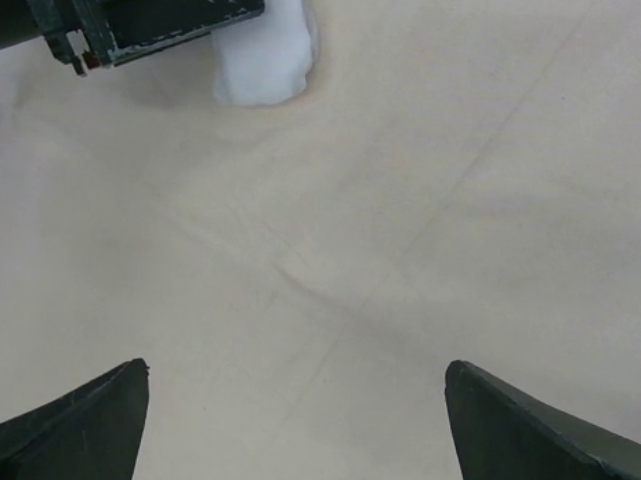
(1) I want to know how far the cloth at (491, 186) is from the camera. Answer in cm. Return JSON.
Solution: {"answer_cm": 26}
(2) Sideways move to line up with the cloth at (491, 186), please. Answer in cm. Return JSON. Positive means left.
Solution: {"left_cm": -9}
